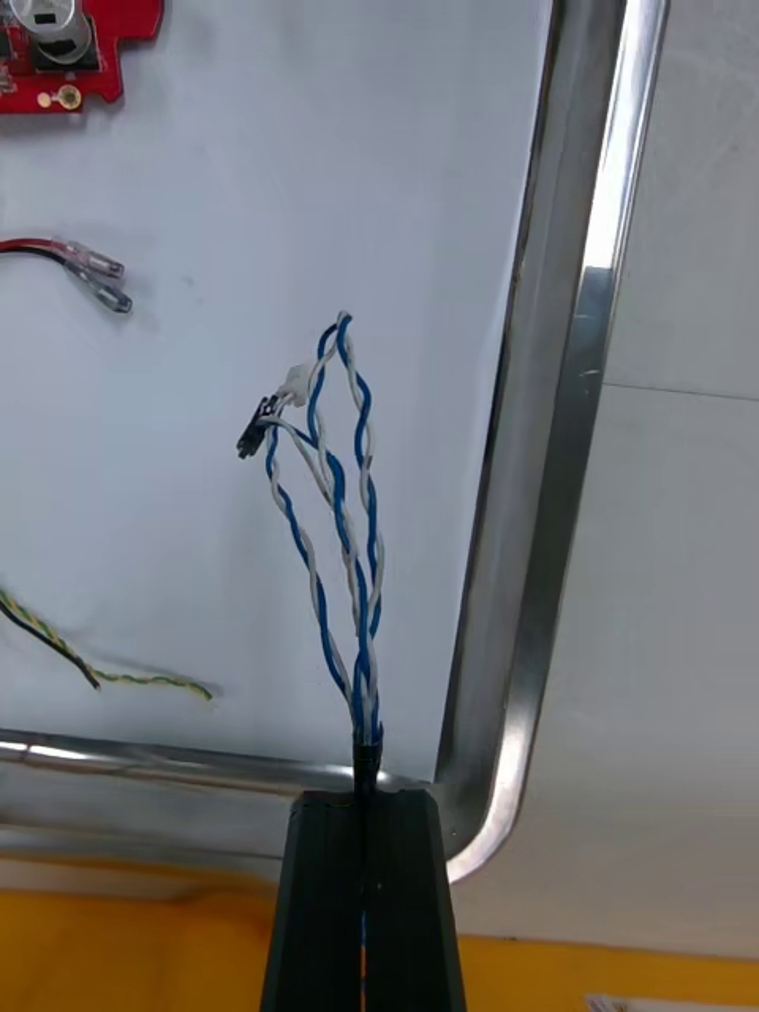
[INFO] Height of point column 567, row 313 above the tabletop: 3cm
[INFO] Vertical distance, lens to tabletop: 20cm
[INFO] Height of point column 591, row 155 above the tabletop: 3cm
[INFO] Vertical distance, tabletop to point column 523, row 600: 3cm
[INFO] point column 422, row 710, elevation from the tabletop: 0cm
